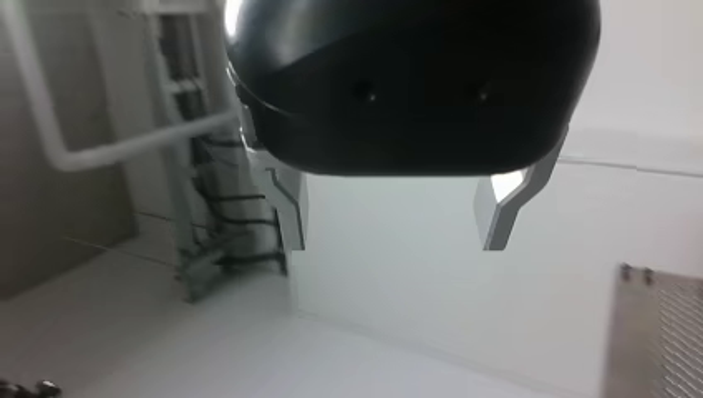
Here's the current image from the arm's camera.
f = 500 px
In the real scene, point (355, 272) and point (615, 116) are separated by 0.88 m, point to point.
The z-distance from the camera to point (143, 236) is 2.56 m.
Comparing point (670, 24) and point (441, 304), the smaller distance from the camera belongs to point (670, 24).
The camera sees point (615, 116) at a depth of 1.25 m.
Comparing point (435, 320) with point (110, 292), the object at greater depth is point (110, 292).
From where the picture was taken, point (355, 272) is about 1.65 m away.
